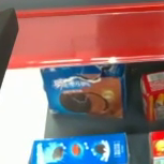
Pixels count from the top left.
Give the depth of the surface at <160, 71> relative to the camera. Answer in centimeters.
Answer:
It's 54.8 cm away.
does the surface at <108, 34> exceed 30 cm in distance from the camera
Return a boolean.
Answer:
false
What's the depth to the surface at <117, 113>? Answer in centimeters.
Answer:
I'd say 58.7 cm.
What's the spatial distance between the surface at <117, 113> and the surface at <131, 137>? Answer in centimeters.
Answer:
I'd say 4.8 cm.
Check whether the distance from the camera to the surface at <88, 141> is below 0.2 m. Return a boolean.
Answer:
false
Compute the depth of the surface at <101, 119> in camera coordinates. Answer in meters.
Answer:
Looks like 0.594 m.
